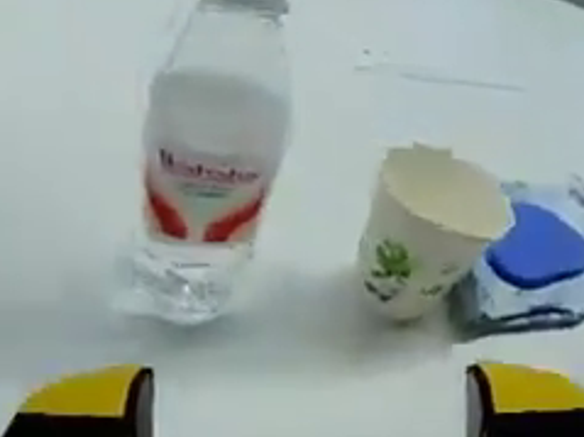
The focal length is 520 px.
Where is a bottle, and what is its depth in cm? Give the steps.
Position in the image: (206, 150)
Endpoints: (142, 127), (285, 148)
Size in the image = √((285 − 142)² + (148 − 127)²) = 145 px
Real size ≈ 5.2 cm
Distance = focal length × real size ÷ size in the image = 520 × 5.2 ÷ 145 = 18.6 cm
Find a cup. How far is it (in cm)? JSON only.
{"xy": [426, 230], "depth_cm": 23.1}
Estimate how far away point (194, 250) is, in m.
0.20
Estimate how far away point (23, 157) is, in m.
0.29
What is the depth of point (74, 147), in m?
0.31
